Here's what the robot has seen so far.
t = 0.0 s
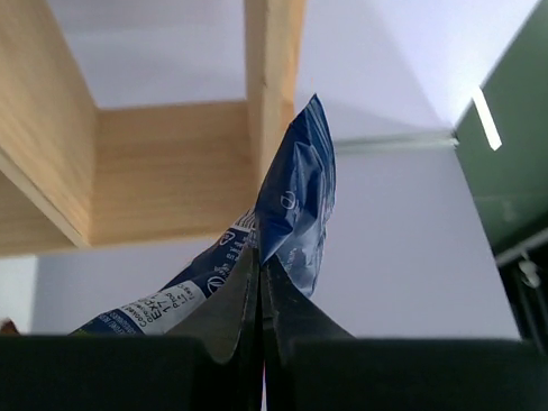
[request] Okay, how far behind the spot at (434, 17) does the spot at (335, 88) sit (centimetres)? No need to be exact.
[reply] 13 centimeters
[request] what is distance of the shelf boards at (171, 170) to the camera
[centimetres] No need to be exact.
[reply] 55 centimeters
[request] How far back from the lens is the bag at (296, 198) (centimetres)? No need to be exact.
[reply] 14 centimeters
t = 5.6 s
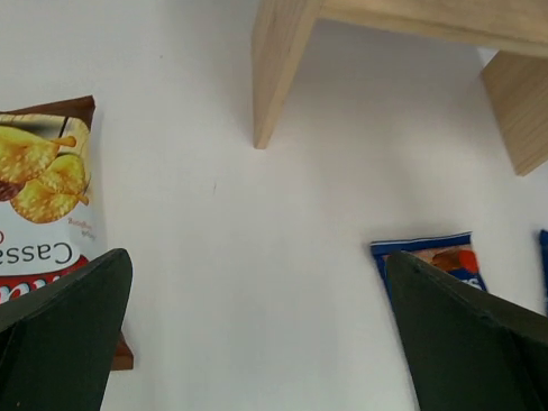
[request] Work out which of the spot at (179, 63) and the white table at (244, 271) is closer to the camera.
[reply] the white table at (244, 271)
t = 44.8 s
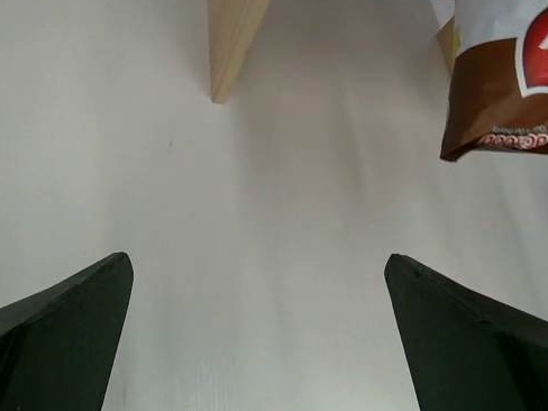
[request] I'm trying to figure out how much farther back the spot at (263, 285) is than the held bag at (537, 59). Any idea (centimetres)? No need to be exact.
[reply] 21 centimeters
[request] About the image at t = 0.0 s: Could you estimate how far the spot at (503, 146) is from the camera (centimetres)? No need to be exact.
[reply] 158 centimeters
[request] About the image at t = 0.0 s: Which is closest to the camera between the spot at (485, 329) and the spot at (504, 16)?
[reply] the spot at (504, 16)
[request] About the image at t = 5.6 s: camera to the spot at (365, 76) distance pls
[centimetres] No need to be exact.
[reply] 66 centimeters
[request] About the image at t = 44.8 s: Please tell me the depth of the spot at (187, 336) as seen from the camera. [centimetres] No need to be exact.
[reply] 39 centimeters
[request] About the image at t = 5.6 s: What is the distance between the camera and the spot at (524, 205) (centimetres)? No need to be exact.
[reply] 61 centimeters
